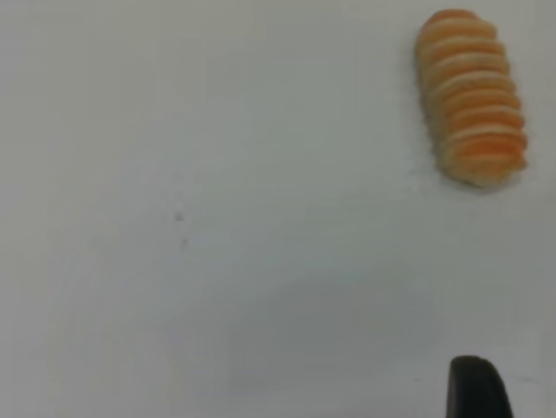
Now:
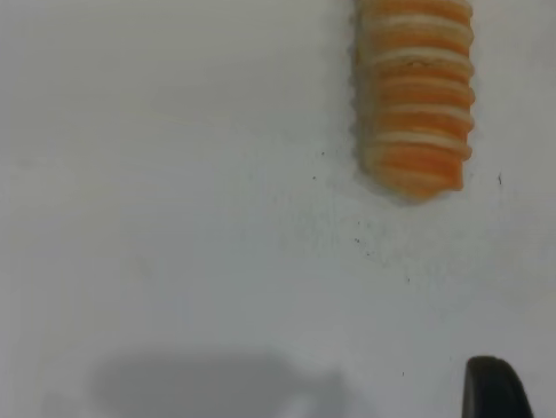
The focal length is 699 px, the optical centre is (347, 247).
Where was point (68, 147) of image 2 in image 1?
[226, 202]
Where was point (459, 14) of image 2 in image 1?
[493, 49]
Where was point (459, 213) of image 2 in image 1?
[531, 192]
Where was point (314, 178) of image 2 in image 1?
[408, 189]
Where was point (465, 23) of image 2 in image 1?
[499, 54]
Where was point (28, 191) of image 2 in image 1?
[203, 235]
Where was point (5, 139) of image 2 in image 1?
[183, 205]
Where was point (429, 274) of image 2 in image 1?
[517, 240]
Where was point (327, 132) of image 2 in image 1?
[412, 156]
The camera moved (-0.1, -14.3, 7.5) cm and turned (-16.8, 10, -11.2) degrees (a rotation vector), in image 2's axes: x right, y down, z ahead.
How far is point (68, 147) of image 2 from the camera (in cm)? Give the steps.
In image 1: (226, 202)
Lens distortion: small
Without the rotation = (226, 202) rotated by (16.8, -10, 11.2) degrees = (115, -60)
Disparity in y = -60 - 147 = -207 px
Pixels from centre = -60 - 247 = -307 px
Depth = (focal length * move down - pixels from centre * move ahead) / disparity = (699 * (-14.3) - (-307) * 7.5) / (-207) = (-9995.7 - (-2302.5)) / (-207) = -7693.2 / (-207) = 37.2 cm
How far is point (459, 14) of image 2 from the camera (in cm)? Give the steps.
In image 1: (493, 49)
Lens distortion: small
Without the rotation = (493, 49) rotated by (16.8, -10, 11.2) degrees = (440, -164)
Disparity in y = -164 - 14 = -178 px
Pixels from centre = -164 - 247 = -411 px
Depth = (focal length * move down - pixels from centre * move ahead) / disparity = (699 * (-14.3) - (-411) * 7.5) / (-178) = (-9995.7 - (-3082.5)) / (-178) = -6913.2 / (-178) = 38.8 cm
